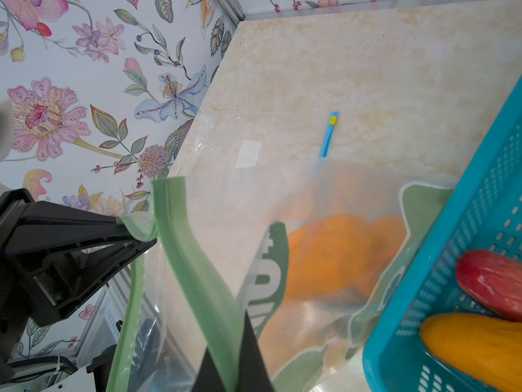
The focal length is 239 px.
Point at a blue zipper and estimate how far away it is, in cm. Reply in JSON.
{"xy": [328, 135], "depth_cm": 40.8}
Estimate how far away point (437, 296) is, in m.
0.262
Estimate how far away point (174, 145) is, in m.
0.703
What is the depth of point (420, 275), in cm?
21.5
